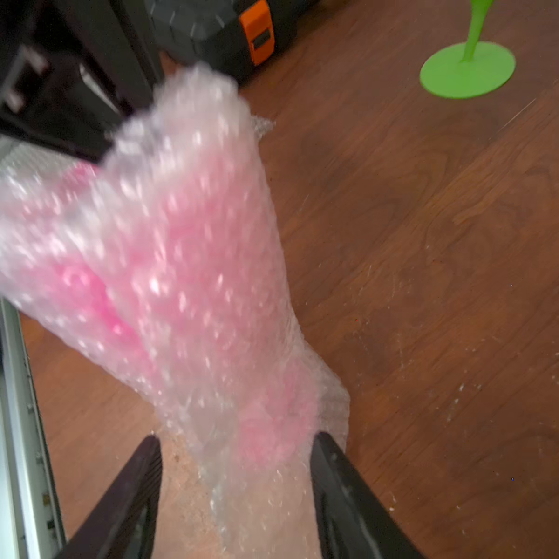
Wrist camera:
Relative to my fingers, the bubble wrap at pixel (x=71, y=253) is on my left.
To aim directly at the bubble wrap, the end effector must shift, in its own camera frame, up.
